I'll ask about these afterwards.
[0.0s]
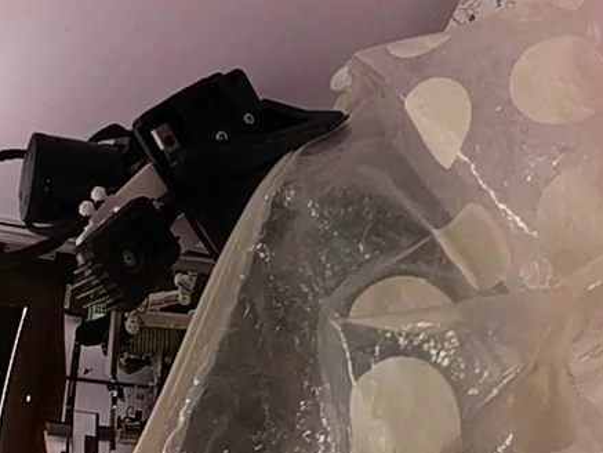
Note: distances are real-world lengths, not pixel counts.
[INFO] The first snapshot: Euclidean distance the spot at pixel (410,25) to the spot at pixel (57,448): 3840 millimetres
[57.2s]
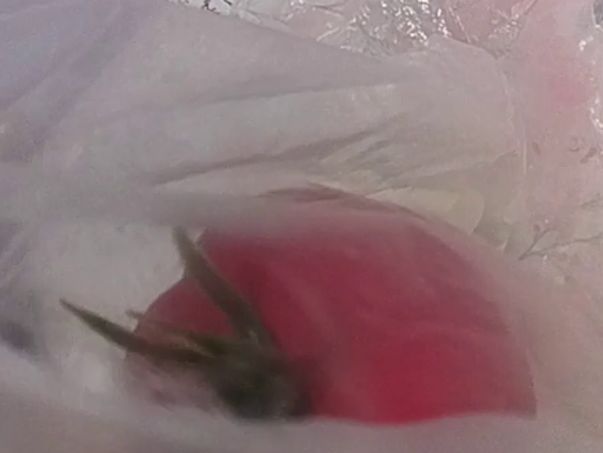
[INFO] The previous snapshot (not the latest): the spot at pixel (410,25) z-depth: 681 millimetres
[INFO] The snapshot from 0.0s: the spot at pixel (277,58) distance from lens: 680 millimetres
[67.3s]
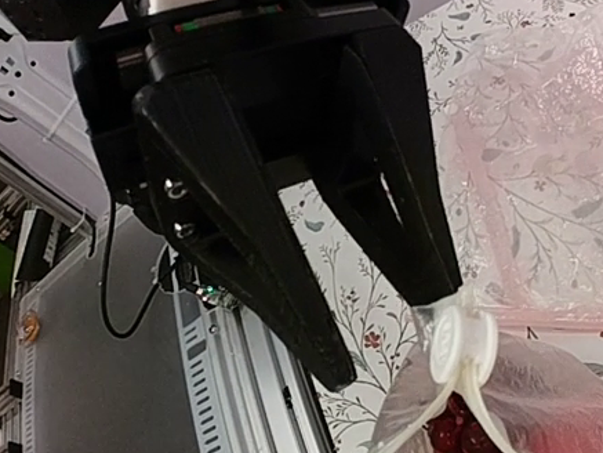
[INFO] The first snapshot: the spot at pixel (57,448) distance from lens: 3127 millimetres
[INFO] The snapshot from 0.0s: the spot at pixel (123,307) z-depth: 187 millimetres
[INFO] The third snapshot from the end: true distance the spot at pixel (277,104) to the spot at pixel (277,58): 473 millimetres
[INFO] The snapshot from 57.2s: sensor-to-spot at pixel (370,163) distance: 247 millimetres
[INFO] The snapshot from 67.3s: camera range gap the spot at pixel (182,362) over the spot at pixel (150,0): 371 millimetres
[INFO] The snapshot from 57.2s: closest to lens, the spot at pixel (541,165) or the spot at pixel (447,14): The spot at pixel (541,165)
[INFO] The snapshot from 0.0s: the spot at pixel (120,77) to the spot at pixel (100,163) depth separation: 371 millimetres
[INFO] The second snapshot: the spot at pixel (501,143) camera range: 226 millimetres
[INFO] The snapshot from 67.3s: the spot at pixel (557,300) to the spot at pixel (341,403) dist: 199 millimetres
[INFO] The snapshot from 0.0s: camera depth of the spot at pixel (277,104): 246 millimetres
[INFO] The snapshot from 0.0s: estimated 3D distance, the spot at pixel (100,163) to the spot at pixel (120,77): 438 millimetres
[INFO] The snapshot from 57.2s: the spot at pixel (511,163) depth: 221 millimetres
